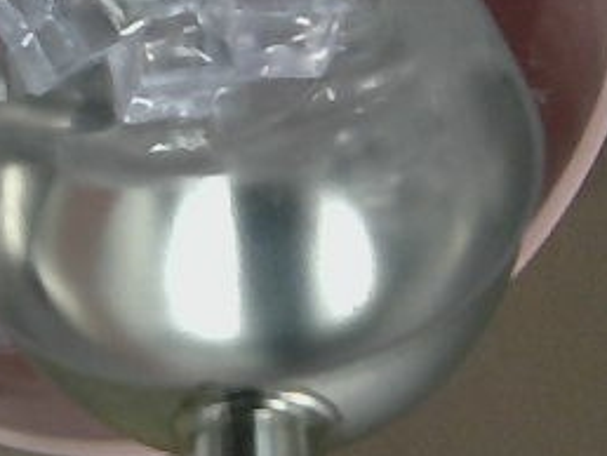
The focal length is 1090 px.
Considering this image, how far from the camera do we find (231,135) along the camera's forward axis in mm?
157

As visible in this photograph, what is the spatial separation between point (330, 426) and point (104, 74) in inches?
2.43

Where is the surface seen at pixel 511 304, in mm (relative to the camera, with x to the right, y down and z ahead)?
(52, 19, 287)

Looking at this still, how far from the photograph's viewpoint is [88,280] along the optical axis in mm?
156

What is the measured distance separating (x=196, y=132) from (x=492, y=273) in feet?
0.160

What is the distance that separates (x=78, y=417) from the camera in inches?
8.12

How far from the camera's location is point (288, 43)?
162mm

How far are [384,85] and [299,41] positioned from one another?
14 mm

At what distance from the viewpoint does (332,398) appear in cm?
15.6

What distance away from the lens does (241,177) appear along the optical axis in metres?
0.155

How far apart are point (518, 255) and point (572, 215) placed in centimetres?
11.6

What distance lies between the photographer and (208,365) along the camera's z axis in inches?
6.00

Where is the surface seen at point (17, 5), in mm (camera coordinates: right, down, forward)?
(-47, -36, 172)

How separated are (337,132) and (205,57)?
23mm

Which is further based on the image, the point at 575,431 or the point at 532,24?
the point at 575,431

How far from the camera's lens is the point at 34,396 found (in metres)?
0.215

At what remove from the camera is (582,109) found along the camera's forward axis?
20.4cm

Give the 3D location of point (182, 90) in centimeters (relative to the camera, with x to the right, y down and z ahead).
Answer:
(-1.8, -2.0, 16.0)

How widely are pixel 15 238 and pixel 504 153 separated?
7.4 centimetres
